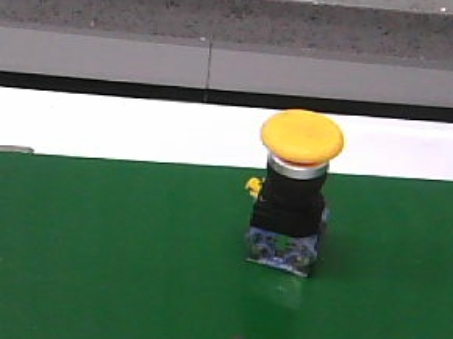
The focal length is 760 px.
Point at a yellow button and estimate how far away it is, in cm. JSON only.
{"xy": [299, 136], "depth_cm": 33.9}
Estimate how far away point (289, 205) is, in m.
0.353
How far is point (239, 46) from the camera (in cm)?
59.0
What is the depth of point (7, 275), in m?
0.363
